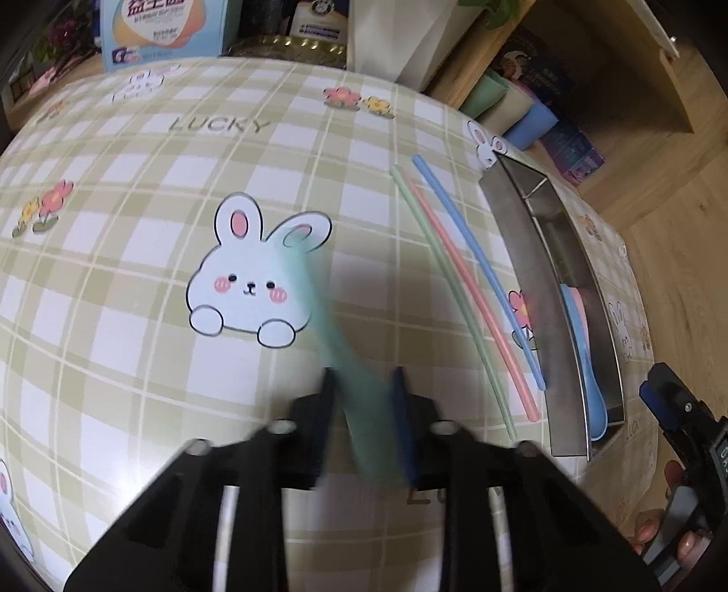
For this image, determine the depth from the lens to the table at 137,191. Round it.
5 in.
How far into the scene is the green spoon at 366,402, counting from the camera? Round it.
5 in.
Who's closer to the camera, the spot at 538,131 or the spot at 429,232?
The spot at 429,232.
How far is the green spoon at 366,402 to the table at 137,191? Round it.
8 in.
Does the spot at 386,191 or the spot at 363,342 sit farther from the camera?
The spot at 386,191.
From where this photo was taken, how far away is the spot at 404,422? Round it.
3 in.
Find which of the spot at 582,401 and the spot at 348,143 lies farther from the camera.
The spot at 348,143.
